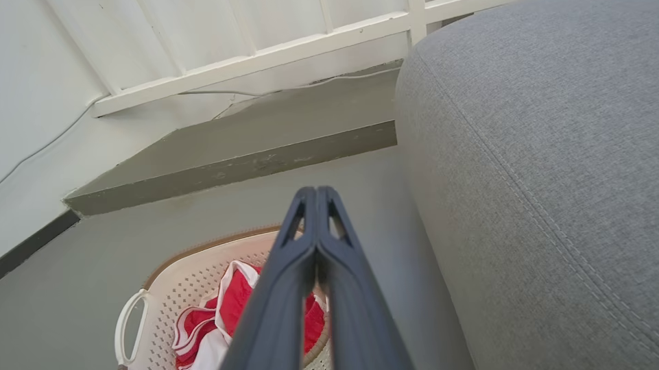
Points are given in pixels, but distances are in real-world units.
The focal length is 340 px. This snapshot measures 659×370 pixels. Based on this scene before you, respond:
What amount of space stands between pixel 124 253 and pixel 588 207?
33.94 inches

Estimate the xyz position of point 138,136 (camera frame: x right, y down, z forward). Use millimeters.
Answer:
(-575, -147, 961)

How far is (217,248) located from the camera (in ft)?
1.747

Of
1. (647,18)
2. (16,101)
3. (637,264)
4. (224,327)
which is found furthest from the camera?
(16,101)

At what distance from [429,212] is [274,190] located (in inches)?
18.05

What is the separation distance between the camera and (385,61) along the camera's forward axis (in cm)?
105.8

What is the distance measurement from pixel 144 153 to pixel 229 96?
337 millimetres

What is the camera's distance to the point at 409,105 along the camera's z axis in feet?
1.502

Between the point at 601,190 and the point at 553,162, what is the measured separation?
0.121ft

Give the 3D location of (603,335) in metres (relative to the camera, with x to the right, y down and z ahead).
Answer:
(0.147, 0.081, 0.190)

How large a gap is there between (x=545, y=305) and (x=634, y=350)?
5.2 cm

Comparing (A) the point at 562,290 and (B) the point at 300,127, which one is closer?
(A) the point at 562,290

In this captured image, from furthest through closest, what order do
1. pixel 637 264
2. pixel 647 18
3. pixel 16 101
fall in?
pixel 16 101 > pixel 647 18 > pixel 637 264

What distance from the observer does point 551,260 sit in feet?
0.740

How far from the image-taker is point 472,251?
30.3 centimetres

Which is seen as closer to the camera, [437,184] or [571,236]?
[571,236]

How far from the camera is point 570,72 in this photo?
302 mm

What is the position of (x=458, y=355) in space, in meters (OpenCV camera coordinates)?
(0.170, 0.227, 0.466)

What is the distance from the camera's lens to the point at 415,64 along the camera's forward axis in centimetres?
46.5

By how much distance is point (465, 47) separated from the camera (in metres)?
0.408

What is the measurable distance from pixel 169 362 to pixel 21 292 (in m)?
0.556

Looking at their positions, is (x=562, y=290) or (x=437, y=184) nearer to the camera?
(x=562, y=290)

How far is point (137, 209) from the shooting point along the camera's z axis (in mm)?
888
